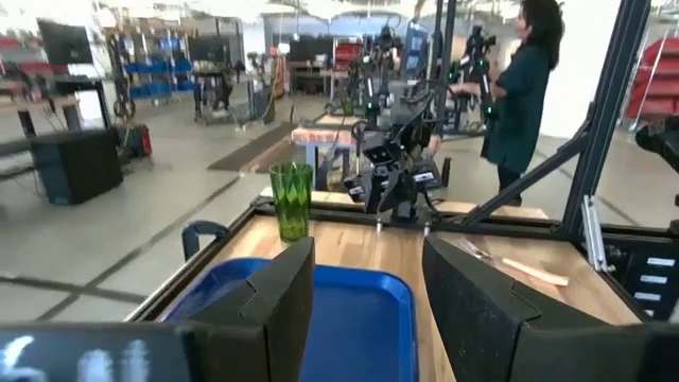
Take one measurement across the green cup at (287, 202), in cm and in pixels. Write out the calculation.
Real size: about 7.6 cm
Endpoints: (274, 202), (310, 202)
Size in the image = 310 - 274 = 36 px
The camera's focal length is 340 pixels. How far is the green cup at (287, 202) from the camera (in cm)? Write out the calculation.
Distance = focal length * real size / size in the image = 340 * 7.6 / 36 = 71.8 cm
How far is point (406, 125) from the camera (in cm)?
62.4
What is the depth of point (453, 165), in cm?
383.8
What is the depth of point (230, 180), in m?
3.69
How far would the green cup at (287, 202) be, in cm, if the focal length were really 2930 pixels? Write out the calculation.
Distance = focal length * real size / size in the image = 2930 * 7.6 / 36 = 618.6 cm
